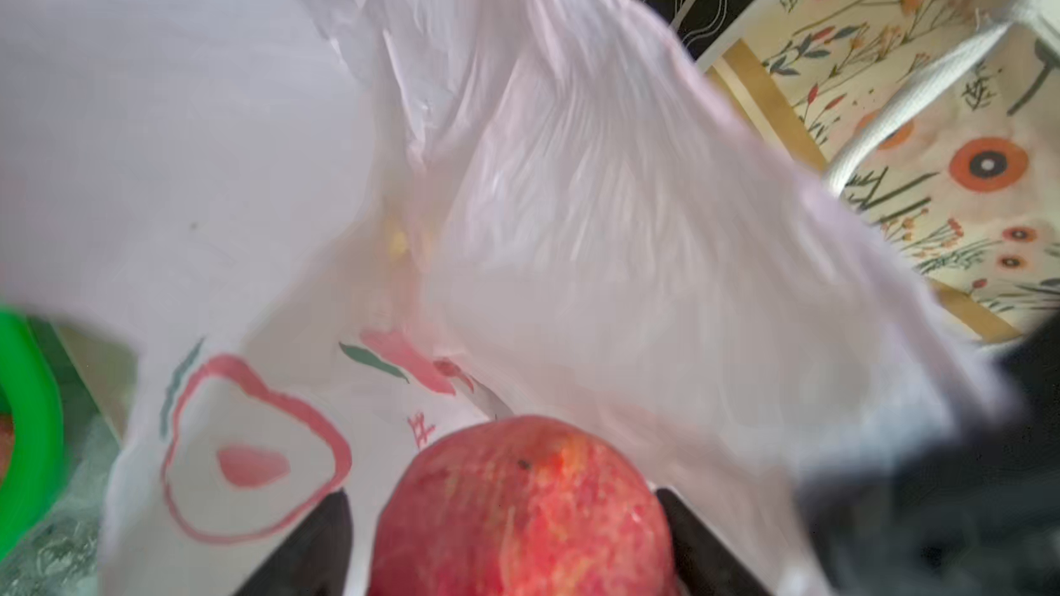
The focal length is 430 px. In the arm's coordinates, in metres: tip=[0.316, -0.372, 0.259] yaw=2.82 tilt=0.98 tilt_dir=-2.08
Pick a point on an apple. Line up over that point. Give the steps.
Apple: pixel (518, 550)
Going straight down, the gripper lands at: (500, 520)
Error right in the image ≈ -0.007 m, ignoring height (the point only appears right of the landing spot because of the viewpoint)
Error up in the image ≈ -0.003 m
Image right, in the arm's axes = (cos(yaw), sin(yaw)) = (cos(2.82), sin(2.82)) = (-0.949, 0.316)
Image up, in the arm's axes = (-sin(yaw), cos(yaw)) = (-0.316, -0.949)
Move = error right × image right + error up × image up = -0.007 × (-0.949, 0.316) + (-0.003) × (-0.316, -0.949) = (0.008, 0.001) m
Target = tip + move = (0.316, -0.372) + (0.008, 0.001) = (0.324, -0.371) m
Length of the move = √(0.008² + 0.001²) = 0.008 m
Already lined up (within 0.02 m)? 0.008 < 0.02, so yes
